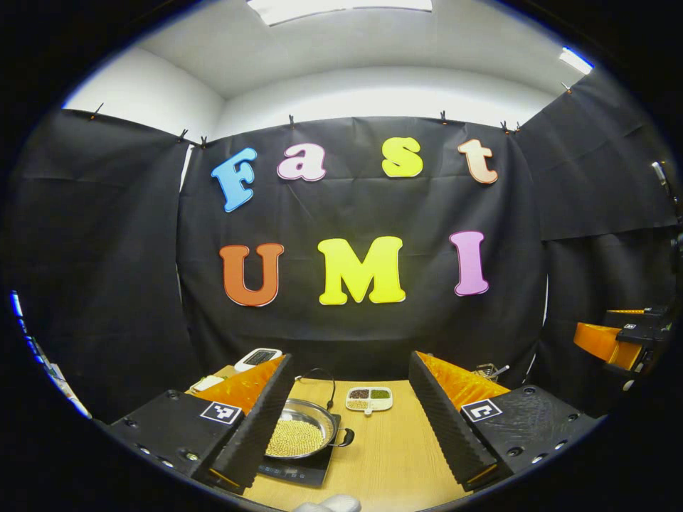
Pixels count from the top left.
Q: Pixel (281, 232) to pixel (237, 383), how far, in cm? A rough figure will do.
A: approx 89 cm
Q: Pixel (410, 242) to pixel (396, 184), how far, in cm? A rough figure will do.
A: approx 30 cm
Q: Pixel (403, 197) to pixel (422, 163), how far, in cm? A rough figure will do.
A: approx 23 cm
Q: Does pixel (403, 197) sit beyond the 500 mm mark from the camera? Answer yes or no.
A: yes
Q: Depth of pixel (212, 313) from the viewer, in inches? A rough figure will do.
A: Looks like 36 in.
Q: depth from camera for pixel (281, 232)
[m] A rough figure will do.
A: Looks like 0.94 m.
